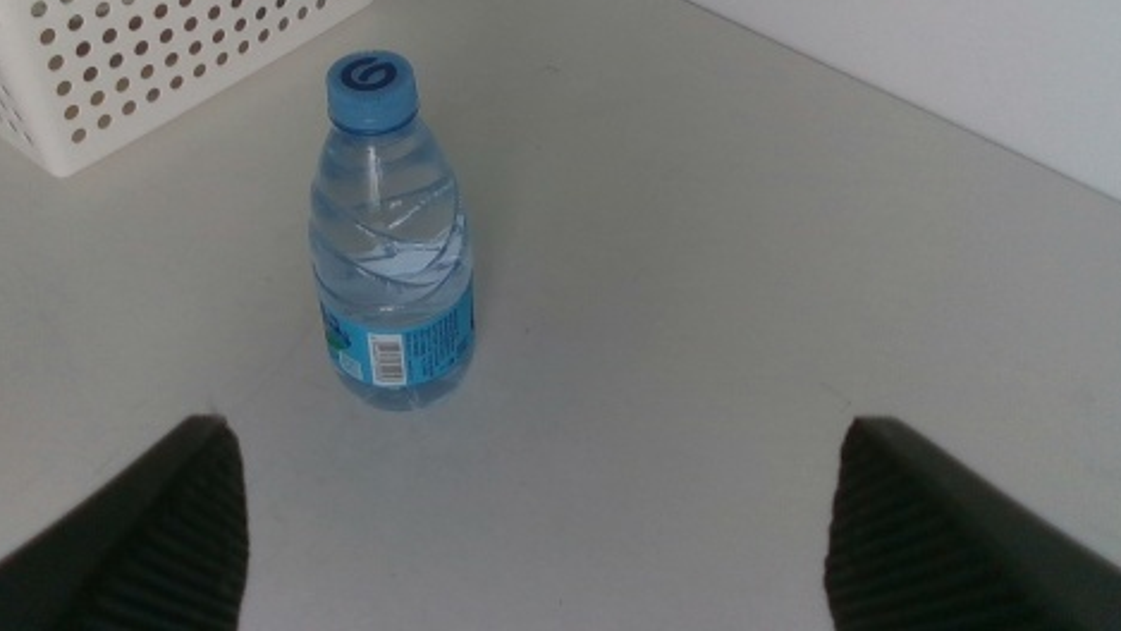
<question>If a report wrongly lists one of the bottle seen at <388, 237> or the blue cap seen at <374, 92> as the smaller, which one does it list?</question>
<answer>the bottle</answer>
<question>If you stood in front of the camera facing into its lens, which hand would be on the side of the bottle seen at <388, 237>: left or right?</question>
<answer>right</answer>
<question>If the blue cap seen at <374, 92> and the bottle seen at <388, 237> were each laid flat in a case, which would need the shorter case, the blue cap seen at <374, 92> or the bottle seen at <388, 237>?</question>
<answer>the blue cap</answer>
<question>Would turning the camera left swing it toward or away from the blue cap seen at <374, 92>?</question>
<answer>toward</answer>
